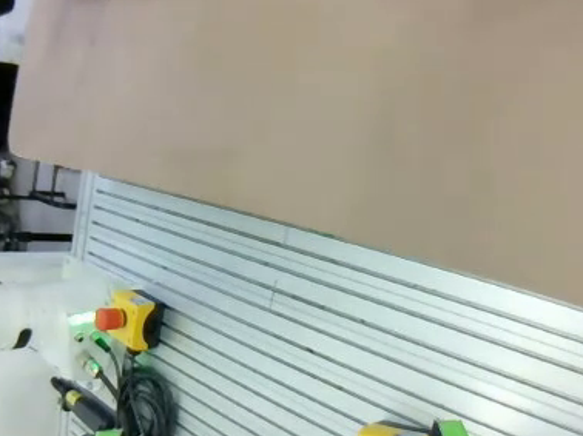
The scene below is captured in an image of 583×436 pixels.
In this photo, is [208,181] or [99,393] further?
[99,393]

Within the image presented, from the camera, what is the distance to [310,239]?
2.330ft

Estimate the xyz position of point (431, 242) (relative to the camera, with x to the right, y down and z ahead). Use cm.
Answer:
(11.8, 1.9, 46.7)

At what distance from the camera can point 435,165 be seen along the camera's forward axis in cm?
46.7

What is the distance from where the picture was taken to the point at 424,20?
1.556 ft

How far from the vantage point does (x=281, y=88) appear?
1.877ft

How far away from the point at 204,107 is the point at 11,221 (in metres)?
2.67

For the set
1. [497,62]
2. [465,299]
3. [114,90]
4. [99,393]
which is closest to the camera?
[497,62]

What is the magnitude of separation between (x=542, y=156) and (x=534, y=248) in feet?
0.24

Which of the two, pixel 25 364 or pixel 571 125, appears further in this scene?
pixel 25 364

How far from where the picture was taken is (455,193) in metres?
0.45

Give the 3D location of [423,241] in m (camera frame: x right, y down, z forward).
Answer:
(0.112, 0.018, 0.470)

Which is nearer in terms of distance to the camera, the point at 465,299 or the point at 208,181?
the point at 465,299

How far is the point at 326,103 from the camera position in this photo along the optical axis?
1.765 feet

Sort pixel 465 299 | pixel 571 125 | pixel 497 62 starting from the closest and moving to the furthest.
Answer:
pixel 571 125 < pixel 497 62 < pixel 465 299

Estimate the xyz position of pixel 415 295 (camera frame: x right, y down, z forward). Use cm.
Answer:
(14.0, 8.5, 61.7)

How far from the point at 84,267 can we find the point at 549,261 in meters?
0.87

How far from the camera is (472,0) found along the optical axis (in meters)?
0.45

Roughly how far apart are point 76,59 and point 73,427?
727 mm

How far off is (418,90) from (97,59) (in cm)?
52.4

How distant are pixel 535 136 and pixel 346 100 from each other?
0.603ft

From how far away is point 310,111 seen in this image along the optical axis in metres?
0.55

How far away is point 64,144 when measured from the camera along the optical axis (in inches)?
33.10
